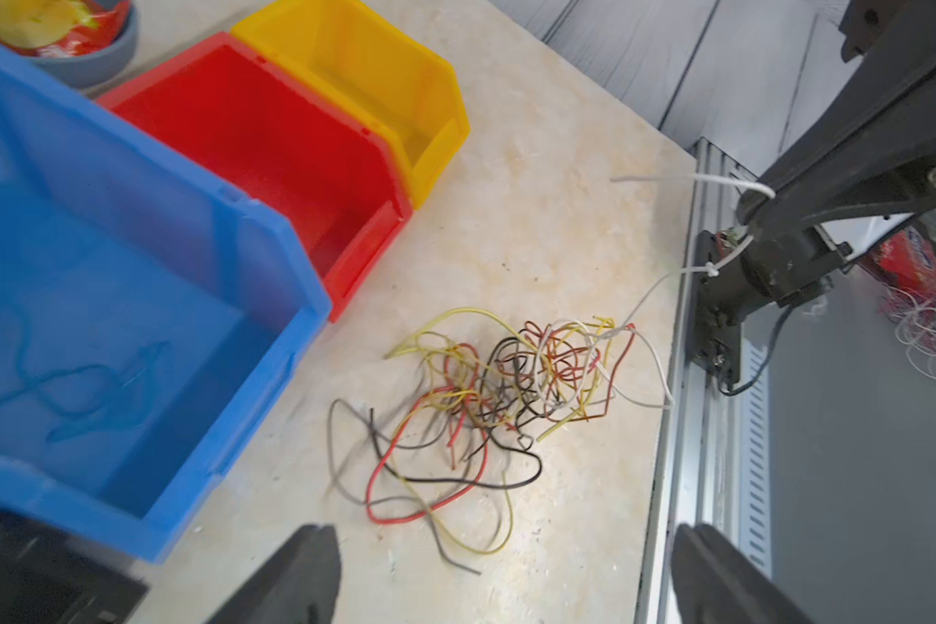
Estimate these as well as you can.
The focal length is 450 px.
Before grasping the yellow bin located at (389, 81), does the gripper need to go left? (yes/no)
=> Yes.
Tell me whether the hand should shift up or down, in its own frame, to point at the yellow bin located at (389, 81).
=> up
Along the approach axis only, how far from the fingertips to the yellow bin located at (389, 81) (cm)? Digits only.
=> 40.5
